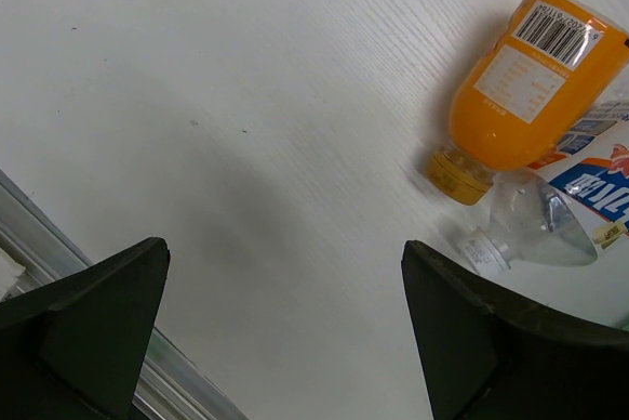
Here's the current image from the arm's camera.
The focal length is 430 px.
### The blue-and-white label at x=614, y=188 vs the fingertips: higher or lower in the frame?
higher

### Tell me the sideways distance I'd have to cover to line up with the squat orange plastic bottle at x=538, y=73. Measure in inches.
5.0 in right

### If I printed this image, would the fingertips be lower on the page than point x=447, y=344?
no

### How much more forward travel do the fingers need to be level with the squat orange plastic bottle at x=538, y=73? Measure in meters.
around 0.104 m

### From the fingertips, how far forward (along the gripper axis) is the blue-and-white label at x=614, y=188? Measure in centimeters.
around 6.7 cm

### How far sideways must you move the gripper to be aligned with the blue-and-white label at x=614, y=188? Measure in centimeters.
17.4 cm right

